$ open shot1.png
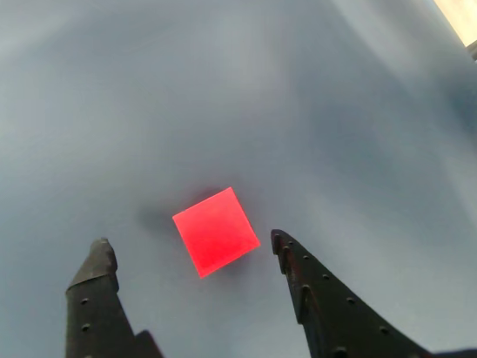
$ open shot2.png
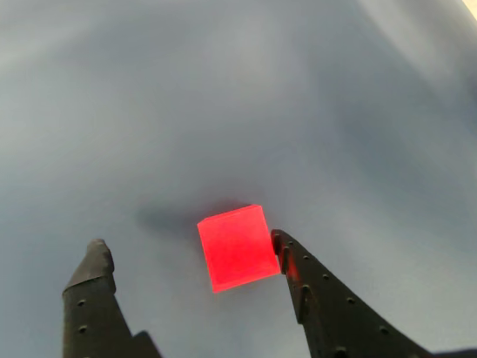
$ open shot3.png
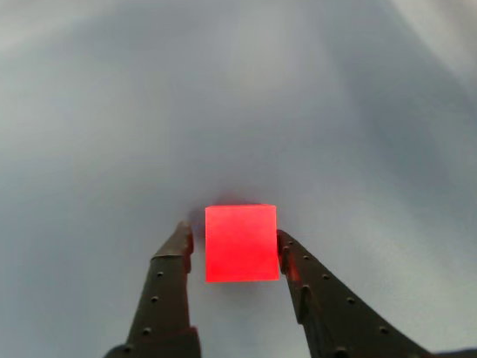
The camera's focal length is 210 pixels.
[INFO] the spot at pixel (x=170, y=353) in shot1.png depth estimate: 146 mm.
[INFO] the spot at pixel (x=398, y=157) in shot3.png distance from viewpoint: 161 mm.
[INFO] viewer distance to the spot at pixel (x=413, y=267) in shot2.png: 151 mm.
